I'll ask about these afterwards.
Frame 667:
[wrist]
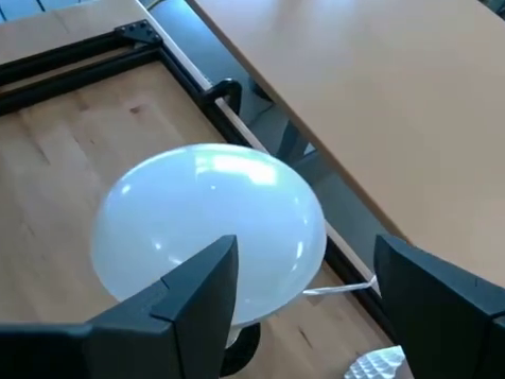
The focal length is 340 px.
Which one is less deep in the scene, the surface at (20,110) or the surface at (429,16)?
the surface at (20,110)
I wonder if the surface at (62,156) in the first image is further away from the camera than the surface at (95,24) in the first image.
no
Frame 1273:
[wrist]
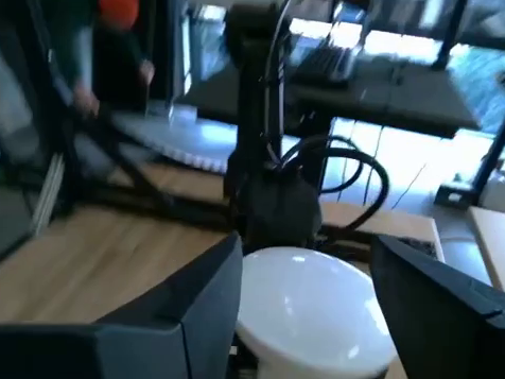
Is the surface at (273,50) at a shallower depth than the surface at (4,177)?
yes
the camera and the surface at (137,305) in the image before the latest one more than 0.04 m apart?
yes
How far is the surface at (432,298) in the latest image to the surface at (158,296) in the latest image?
0.055 m
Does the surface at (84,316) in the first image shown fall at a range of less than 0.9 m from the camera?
yes
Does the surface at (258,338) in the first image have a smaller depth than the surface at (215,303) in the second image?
no
